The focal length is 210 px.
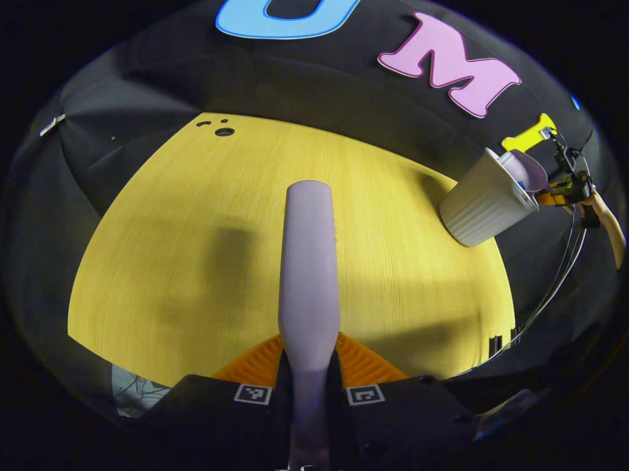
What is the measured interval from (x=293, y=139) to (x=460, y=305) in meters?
0.641

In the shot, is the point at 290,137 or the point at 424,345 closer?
the point at 424,345

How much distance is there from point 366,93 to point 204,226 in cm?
53.8

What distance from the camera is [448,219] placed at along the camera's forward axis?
19.43 inches

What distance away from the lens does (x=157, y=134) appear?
44.8 cm

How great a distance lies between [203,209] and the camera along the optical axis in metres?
0.325

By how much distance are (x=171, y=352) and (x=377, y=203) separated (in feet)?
1.644

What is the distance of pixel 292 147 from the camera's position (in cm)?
49.7

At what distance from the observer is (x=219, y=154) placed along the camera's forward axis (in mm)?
415

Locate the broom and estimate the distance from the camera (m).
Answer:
(308, 261), 0.119 m

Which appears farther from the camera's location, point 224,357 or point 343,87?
point 343,87

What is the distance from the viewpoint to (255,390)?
0.062 meters

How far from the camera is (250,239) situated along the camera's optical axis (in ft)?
1.049

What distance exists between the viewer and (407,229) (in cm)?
44.0

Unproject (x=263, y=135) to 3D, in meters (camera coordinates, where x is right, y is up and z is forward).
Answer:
(-0.136, 0.315, 0.503)

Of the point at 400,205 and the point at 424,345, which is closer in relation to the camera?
the point at 424,345

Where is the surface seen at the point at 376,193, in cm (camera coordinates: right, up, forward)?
(15.0, 11.4, 48.1)

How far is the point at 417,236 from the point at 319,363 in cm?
42.2
